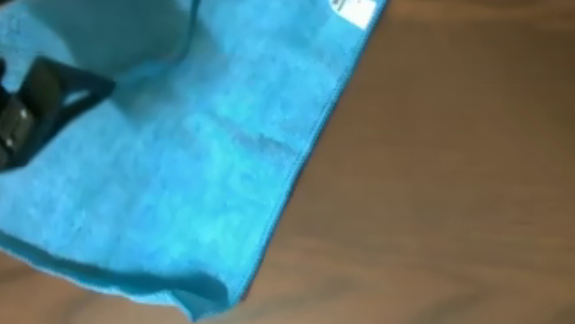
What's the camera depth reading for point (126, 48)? About 42.6 cm.
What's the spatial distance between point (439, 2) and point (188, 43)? It comes to 17.8 cm.
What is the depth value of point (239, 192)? Looks like 39.0 cm.
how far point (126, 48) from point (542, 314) Around 33.2 cm, point to point.
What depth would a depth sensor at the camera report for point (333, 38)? Its depth is about 40.0 cm.
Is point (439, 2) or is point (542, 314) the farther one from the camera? Point (439, 2) is further away.
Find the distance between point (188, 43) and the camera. Estimated at 42.2 cm.
